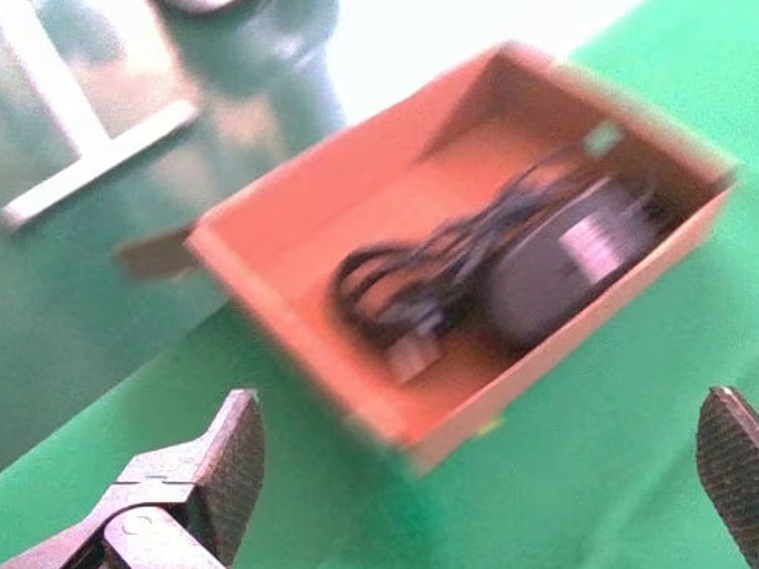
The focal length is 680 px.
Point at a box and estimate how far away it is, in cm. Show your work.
Position in the image: (412, 170)
Edges: (381, 112), (577, 344)
Apparent span = sqrt((577 - 381)**2 + (344 - 112)**2) = 304 px
Real span ~ 17.7 cm
Depth = focal length * real span / apparent span = 680 * 17.7 / 304 = 39.6 cm
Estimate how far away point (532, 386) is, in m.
0.365
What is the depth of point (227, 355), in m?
0.386
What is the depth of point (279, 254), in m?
0.403
